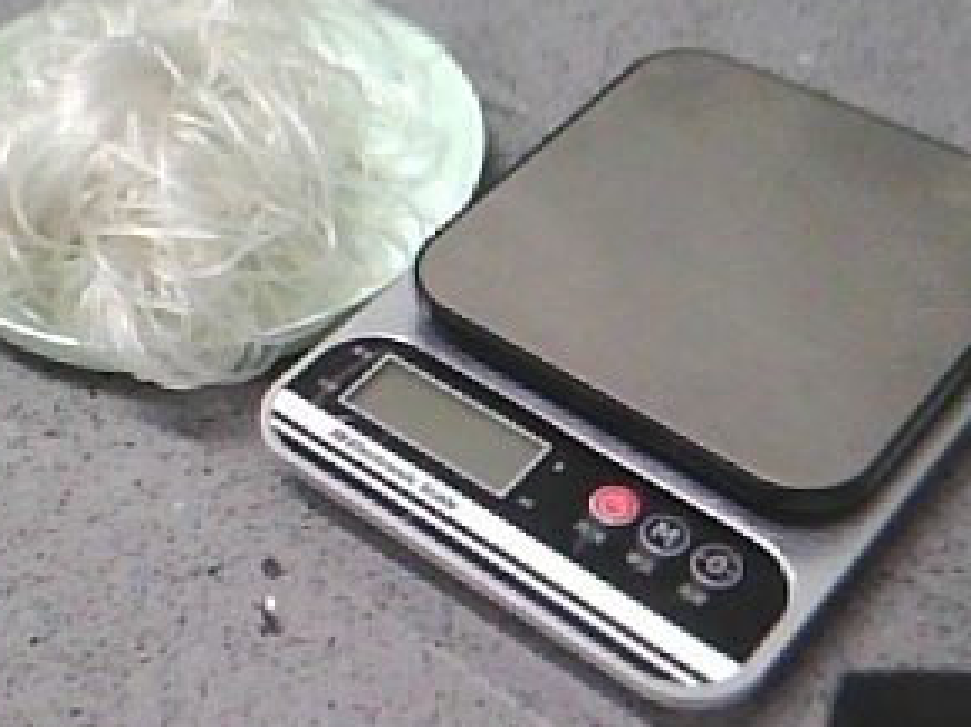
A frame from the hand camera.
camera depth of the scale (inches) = 16.1
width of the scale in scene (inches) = 5.6
